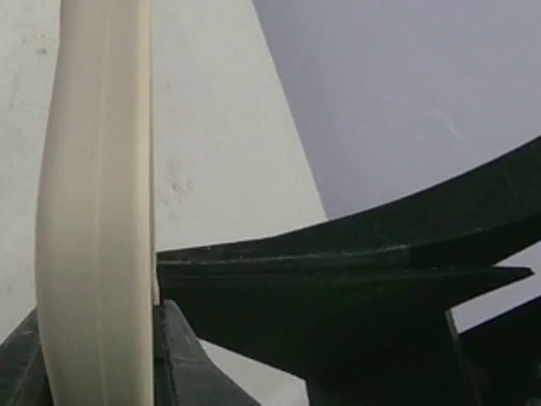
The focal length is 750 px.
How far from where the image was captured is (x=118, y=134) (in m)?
0.090

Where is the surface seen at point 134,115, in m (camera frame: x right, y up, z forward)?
(-0.017, 0.011, 0.092)

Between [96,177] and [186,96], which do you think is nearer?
[96,177]

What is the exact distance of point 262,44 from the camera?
710mm

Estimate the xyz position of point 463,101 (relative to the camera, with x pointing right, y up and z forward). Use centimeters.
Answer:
(17.2, 9.2, 73.0)

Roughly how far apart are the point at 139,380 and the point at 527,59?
677 millimetres

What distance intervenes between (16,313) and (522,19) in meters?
0.539

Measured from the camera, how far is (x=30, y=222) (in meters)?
0.355

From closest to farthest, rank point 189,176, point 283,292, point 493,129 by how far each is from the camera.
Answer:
point 283,292, point 189,176, point 493,129

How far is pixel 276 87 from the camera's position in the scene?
27.98 inches

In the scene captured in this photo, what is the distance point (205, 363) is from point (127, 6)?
0.051m

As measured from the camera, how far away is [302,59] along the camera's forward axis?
765mm

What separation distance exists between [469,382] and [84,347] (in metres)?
0.141

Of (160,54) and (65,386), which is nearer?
(65,386)

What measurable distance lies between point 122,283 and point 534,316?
154mm

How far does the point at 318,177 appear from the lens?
78.5 centimetres

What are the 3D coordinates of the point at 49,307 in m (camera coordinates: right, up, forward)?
(-0.025, -0.012, 0.083)

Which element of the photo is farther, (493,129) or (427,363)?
(493,129)

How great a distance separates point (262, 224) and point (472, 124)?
0.245 metres

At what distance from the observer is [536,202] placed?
0.630 ft

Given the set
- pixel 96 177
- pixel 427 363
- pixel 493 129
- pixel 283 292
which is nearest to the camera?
pixel 96 177

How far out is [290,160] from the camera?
69.4cm

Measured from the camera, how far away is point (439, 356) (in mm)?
209
